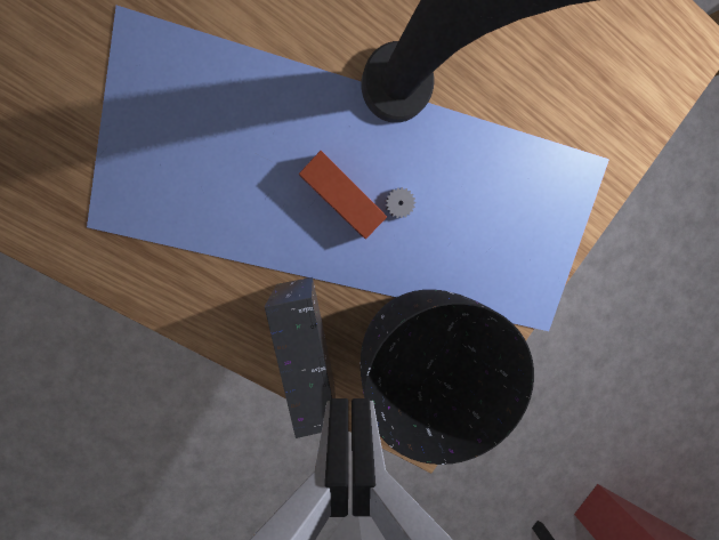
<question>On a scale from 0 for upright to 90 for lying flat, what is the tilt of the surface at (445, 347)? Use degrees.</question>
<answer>90</answer>
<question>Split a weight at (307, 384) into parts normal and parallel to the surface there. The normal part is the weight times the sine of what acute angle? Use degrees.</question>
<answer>90</answer>
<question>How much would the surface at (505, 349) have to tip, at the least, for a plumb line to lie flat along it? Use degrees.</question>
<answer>5</answer>
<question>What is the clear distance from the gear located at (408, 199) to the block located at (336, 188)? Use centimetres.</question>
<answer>0.9</answer>
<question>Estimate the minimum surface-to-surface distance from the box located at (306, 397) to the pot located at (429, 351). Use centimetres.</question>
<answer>3.5</answer>
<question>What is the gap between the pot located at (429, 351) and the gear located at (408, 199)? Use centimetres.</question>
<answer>9.8</answer>
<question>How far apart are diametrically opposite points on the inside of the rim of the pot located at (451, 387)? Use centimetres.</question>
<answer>18.4</answer>
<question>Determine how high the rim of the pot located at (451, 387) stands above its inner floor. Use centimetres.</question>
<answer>13.8</answer>
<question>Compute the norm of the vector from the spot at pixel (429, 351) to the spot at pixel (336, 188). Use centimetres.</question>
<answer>27.0</answer>
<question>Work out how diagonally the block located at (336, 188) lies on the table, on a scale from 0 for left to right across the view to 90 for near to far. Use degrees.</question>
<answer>44</answer>
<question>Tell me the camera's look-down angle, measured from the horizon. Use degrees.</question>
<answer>78</answer>
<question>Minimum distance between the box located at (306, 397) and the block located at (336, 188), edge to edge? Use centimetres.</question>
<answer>8.7</answer>
